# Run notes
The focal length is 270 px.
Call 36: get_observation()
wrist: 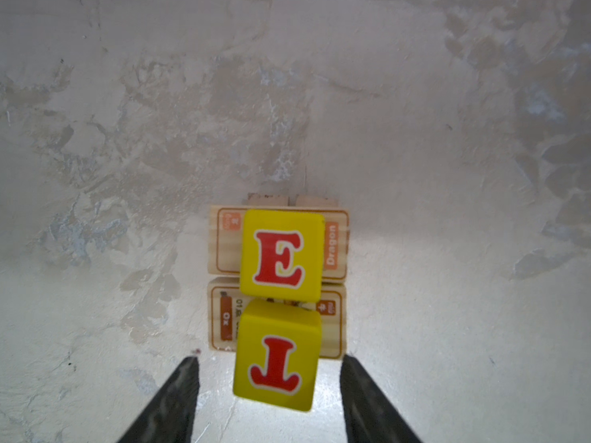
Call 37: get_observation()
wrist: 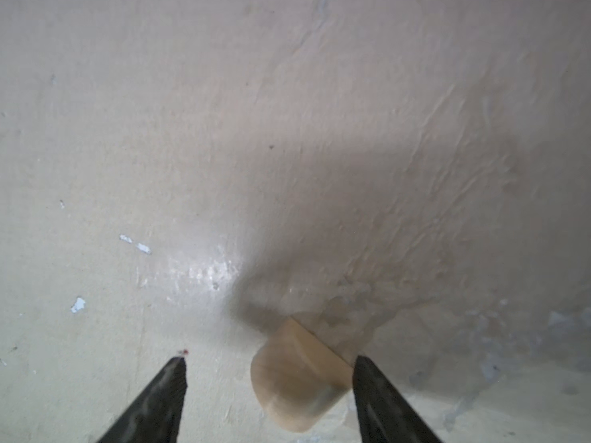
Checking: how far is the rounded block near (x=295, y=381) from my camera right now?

10.0 centimetres

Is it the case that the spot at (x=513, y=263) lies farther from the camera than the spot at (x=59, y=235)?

no

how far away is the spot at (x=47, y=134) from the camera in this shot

11.0 centimetres

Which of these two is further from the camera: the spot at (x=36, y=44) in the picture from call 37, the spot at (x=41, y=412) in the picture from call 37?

the spot at (x=41, y=412) in the picture from call 37

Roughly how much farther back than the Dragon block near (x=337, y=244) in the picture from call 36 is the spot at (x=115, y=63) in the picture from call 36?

7.9 centimetres

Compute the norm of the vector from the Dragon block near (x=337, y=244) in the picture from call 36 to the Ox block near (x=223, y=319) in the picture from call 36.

5.8 centimetres

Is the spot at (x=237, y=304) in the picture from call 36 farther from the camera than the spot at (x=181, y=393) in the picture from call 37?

yes

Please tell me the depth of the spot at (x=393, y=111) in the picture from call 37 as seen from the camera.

9.4 centimetres

